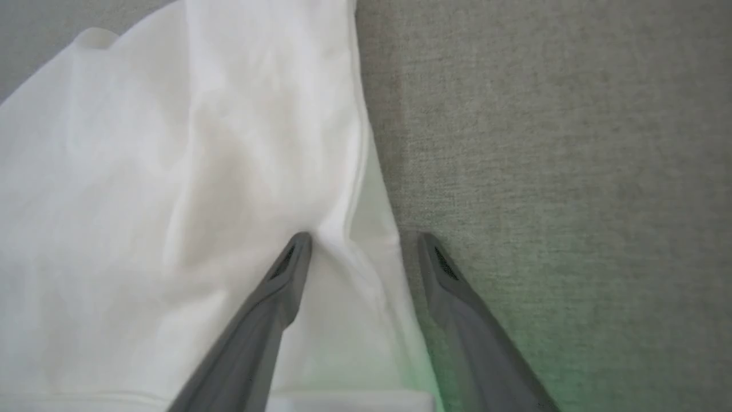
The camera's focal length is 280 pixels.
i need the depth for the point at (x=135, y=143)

12.3 centimeters

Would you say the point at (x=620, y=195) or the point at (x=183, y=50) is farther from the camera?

The point at (x=183, y=50)

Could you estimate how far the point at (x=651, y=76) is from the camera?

8.7 centimeters

